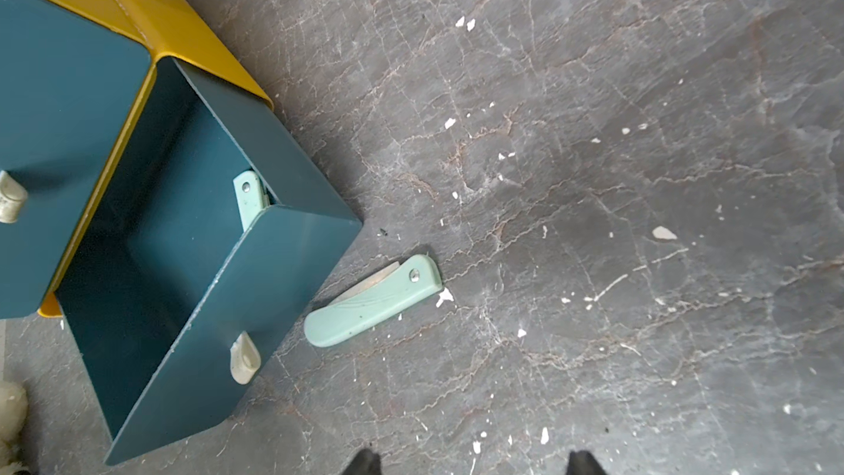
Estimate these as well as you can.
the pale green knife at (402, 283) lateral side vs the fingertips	left
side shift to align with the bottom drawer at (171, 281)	left: 24.1 cm
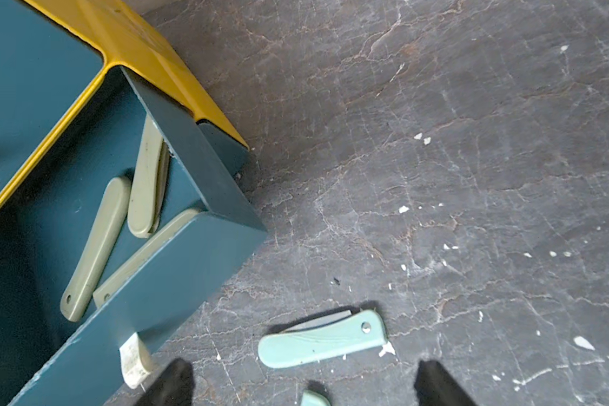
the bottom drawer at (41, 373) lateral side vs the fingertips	left
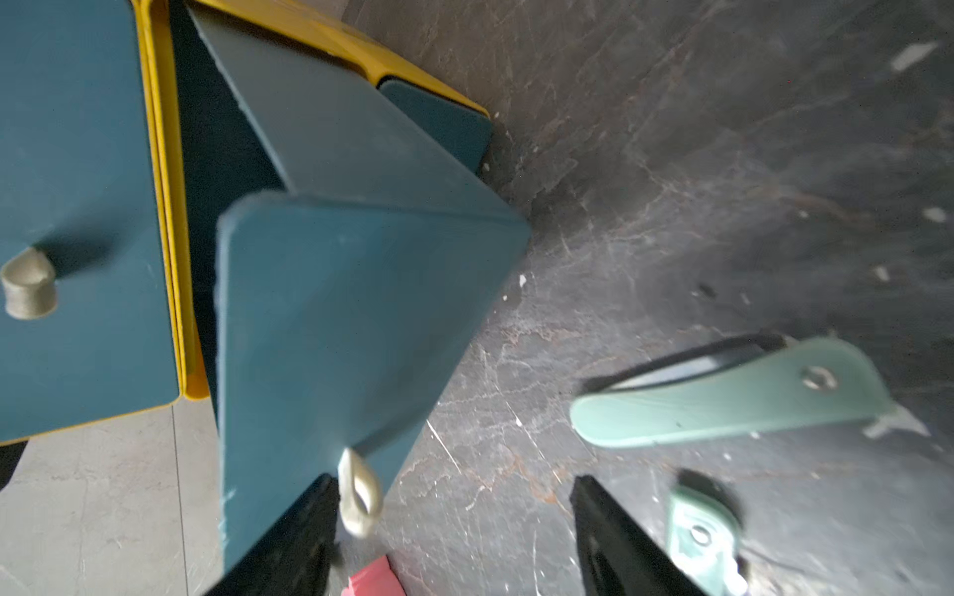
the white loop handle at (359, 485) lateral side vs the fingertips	left
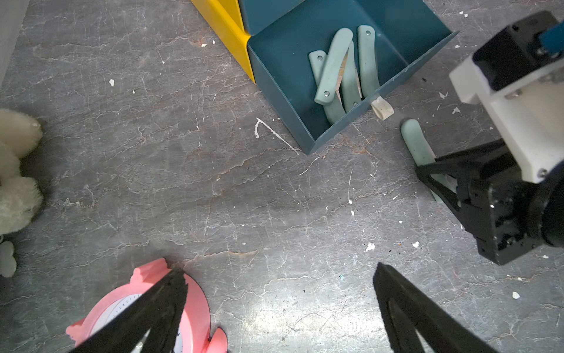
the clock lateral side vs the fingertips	left
